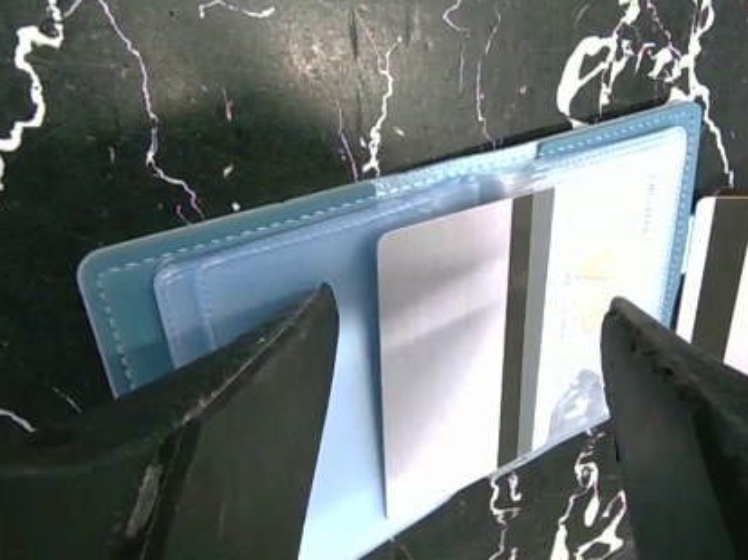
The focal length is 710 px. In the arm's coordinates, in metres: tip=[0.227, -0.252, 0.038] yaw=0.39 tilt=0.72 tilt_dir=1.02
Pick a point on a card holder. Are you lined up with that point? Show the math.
Card holder: pixel (170, 295)
Where the gripper would land if lowered vertically: (421, 272)
Offset right in the image ≈ -0.052 m
Offset up in the image ≈ 0.012 m, after correcting for the viewing angle (in raw pixels, the point is below the landing spot)
Image right, in the arm's axes = (cos(yaw), sin(yaw)) = (cos(0.39), sin(0.39)) = (0.925, 0.380)
Image up, in the arm's axes = (-sin(yaw), cos(yaw)) = (-0.380, 0.925)
Move = offset right · image right + offset up · image up = -0.052 · (0.925, 0.380) + 0.012 · (-0.380, 0.925) = (-0.053, -0.009) m
Target = tip + move = (0.227, -0.252) + (-0.053, -0.009) = (0.174, -0.261) m
Distance to move = √((-0.053)² + (-0.009)²) = 0.054 m
Lined up (within 0.02 m)? 0.054 ≥ 0.02, so no
